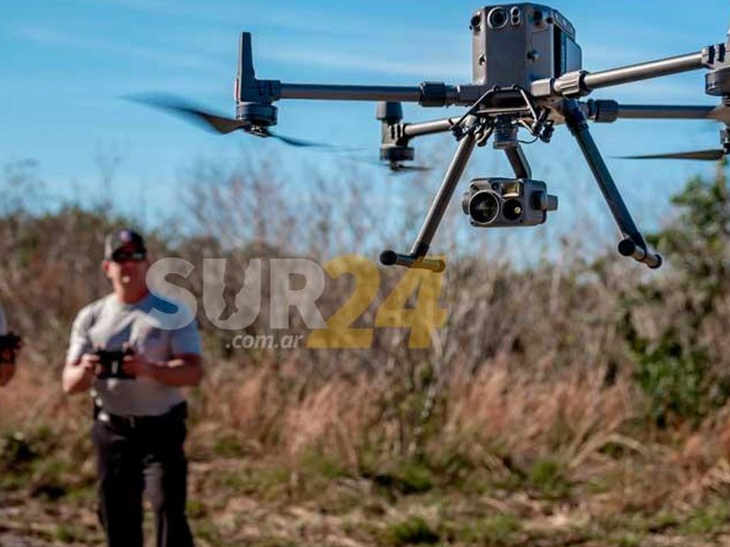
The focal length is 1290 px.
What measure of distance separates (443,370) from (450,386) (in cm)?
16

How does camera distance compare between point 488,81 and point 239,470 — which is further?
point 239,470

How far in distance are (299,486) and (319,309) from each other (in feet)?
8.19

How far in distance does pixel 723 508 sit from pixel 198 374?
472 cm

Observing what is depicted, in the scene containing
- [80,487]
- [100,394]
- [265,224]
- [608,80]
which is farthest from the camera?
[265,224]

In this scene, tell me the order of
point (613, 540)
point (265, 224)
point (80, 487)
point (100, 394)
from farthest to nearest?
point (265, 224)
point (80, 487)
point (613, 540)
point (100, 394)

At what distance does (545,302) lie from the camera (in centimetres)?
1301

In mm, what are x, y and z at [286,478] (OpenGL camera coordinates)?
(-606, -1579, -9871)

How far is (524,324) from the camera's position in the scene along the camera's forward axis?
12.7 m

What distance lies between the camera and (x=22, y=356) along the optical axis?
12924 mm

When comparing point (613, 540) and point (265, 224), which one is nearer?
point (613, 540)

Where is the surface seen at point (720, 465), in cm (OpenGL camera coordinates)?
(266, -144, -979)

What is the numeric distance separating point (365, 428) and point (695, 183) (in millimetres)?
4356

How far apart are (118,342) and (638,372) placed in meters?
6.87

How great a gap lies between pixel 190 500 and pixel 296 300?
2.74 m

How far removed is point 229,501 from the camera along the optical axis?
9.65m

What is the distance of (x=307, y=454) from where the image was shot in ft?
33.2

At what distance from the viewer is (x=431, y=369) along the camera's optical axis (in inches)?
438

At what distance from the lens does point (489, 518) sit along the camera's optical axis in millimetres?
9040

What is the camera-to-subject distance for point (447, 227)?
11.3m

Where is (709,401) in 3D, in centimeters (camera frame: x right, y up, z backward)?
(297, -111, -1130)

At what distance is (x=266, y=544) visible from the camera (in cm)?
849

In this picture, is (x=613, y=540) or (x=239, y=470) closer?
(x=613, y=540)
